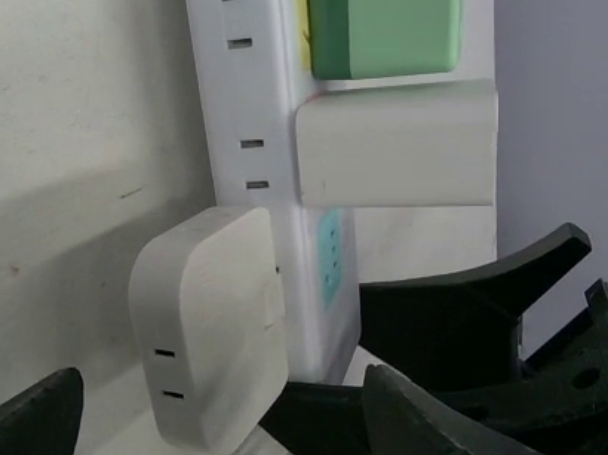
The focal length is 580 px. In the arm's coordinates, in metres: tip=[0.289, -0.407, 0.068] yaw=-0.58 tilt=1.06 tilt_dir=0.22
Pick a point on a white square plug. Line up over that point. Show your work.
White square plug: pixel (209, 326)
Where the gripper would land: (212, 371)
Offset right in the image ≈ 0.000 m
Offset up in the image ≈ 0.012 m
Image right, in the arm's axes = (cos(yaw), sin(yaw)) = (cos(-0.58), sin(-0.58)) = (0.836, -0.548)
Image up, in the arm's axes = (-sin(yaw), cos(yaw)) = (0.548, 0.836)
Move = offset right × image right + offset up × image up = 0.000 × (0.836, -0.548) + 0.012 × (0.548, 0.836) = (0.007, 0.010) m
Goal = tip + move = (0.289, -0.407) + (0.007, 0.010) = (0.296, -0.397) m
Distance to move = √(0.007² + 0.010²) = 0.012 m
Already lined up (within 0.02 m)? 0.012 < 0.02, so yes
